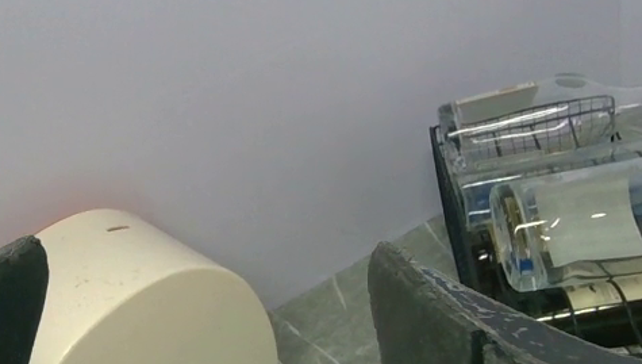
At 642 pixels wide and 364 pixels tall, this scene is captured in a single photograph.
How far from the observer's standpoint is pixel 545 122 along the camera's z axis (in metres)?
0.683

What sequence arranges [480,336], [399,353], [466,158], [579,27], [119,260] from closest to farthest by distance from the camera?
[480,336] < [399,353] < [119,260] < [466,158] < [579,27]

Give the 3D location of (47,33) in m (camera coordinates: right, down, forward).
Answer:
(-0.251, -0.138, 0.506)

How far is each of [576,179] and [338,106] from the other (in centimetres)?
26.9

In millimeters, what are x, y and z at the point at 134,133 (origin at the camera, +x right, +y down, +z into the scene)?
(-191, -50, 578)

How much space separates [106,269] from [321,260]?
356 millimetres

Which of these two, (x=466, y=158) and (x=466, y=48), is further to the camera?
(x=466, y=48)

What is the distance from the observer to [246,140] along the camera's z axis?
2.123 ft

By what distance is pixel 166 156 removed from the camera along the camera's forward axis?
604 mm

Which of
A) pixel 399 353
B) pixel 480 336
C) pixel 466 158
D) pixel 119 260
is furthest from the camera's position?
pixel 466 158

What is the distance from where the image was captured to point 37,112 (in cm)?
52.2

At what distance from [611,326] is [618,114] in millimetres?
263

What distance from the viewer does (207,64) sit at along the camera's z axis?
0.595 metres

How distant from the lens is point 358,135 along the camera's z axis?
72.2 cm

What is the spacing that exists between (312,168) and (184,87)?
0.625 ft

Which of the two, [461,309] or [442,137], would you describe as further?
[442,137]

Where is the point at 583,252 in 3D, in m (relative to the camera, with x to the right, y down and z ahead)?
(0.218, 0.059, 0.530)

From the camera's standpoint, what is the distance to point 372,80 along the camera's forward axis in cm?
70.5

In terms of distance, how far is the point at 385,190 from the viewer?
2.531 ft

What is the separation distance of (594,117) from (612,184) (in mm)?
185

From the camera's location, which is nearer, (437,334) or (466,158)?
(437,334)

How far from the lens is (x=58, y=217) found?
56.5cm

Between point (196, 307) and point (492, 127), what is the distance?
38.3 cm
